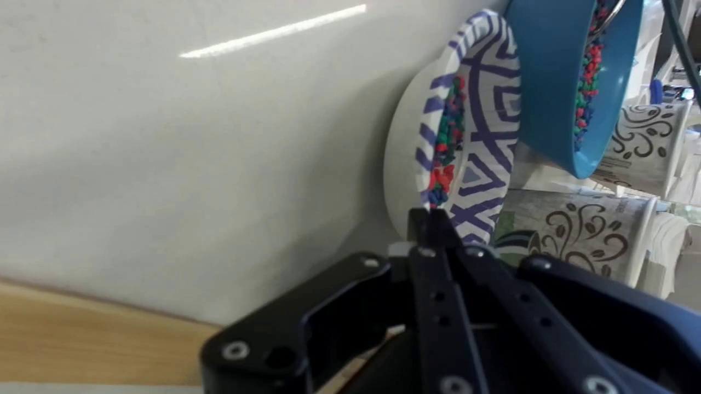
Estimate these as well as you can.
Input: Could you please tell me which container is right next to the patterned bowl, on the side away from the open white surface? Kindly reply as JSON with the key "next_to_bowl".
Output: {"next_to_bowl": "blue container"}
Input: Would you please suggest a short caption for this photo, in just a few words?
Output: Robot gripper near small colourful pieces
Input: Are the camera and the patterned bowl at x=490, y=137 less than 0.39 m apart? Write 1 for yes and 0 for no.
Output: 1
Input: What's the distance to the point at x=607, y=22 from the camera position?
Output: Roughly 0.314 m from the viewpoint.
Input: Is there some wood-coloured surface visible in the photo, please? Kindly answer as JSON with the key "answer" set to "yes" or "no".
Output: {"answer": "yes"}
